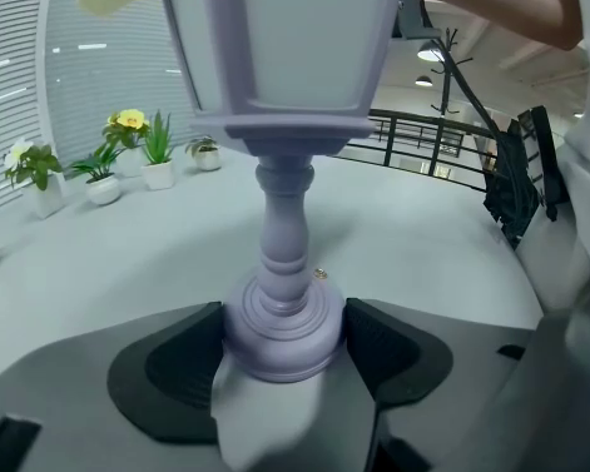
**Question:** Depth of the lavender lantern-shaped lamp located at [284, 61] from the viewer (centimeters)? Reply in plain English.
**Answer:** Along the camera's viewing axis, the lavender lantern-shaped lamp located at [284, 61] is 2.9 centimeters out.

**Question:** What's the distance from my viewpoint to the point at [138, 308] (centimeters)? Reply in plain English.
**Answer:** The camera is separated from the point at [138, 308] by 11.0 centimeters.

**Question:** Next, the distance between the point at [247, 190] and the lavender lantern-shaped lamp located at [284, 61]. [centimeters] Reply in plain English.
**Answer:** Measured point to point, the point at [247, 190] and the lavender lantern-shaped lamp located at [284, 61] are 26.7 centimeters apart.

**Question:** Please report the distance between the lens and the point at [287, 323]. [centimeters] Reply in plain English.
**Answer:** Measured from the camera, the point at [287, 323] is 8.4 centimeters away.

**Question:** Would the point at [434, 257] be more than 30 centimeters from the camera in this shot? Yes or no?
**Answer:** no

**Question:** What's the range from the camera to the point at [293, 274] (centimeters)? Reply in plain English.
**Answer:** The camera sees the point at [293, 274] at a depth of 7.5 centimeters.

